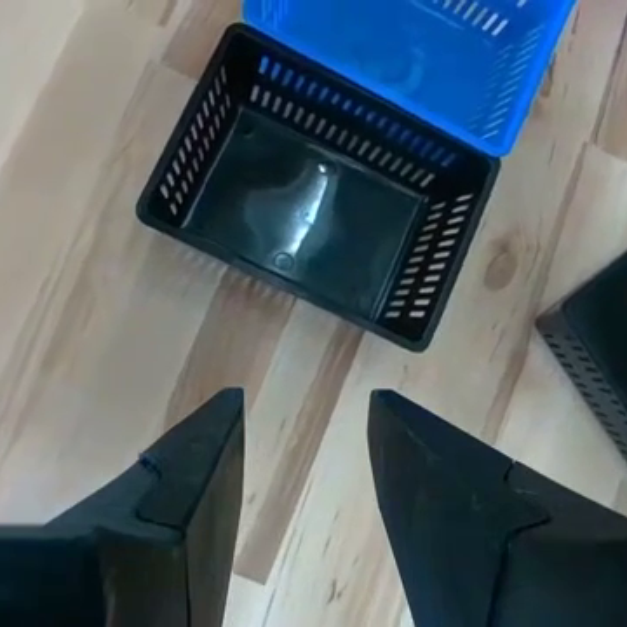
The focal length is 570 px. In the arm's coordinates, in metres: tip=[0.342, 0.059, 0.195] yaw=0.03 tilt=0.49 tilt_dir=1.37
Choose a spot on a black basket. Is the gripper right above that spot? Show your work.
Black basket: at (309, 183)
Spot straight below the gripper: (239, 399)
Gap right in the picture: about 0.040 m
Gap up in the picture: about 0.126 m
Picture right, in the arm's axes = (cos(yaw), sin(yaw)) = (cos(0.03), sin(0.03)) = (1.000, 0.030)
Picture up, in the arm's axes = (-sin(yaw), cos(yaw)) = (-0.030, 1.000)
Move = gap right * picture right + gap up * picture up = 0.040 * (1.000, 0.030) + 0.126 * (-0.030, 1.000) = (0.036, 0.127) m
Goal = tip + move = (0.342, 0.059) + (0.036, 0.127) = (0.378, 0.186) m
Distance to move = sqrt(0.036^2 + 0.127^2) = 0.132 m
Lined up (within 0.02 m)? 0.132 >= 0.02, so no
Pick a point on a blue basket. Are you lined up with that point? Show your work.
Blue basket: at (448, 54)
Spot straight below the gripper: (239, 399)
Gap right in the picture: about 0.129 m
Gap up in the picture: about 0.212 m
Picture right, in the arm's axes = (cos(yaw), sin(yaw)) = (cos(0.03), sin(0.03)) = (1.000, 0.030)
Picture up, in the arm's axes = (-sin(yaw), cos(yaw)) = (-0.030, 1.000)
Move = gap right * picture right + gap up * picture up = 0.129 * (1.000, 0.030) + 0.212 * (-0.030, 1.000) = (0.123, 0.216) m
Goal = tip + move = (0.342, 0.059) + (0.123, 0.216) = (0.465, 0.275) m
Distance to move = sqrt(0.123^2 + 0.216^2) = 0.249 m
Lined up (within 0.02 m)? 0.249 >= 0.02, so no
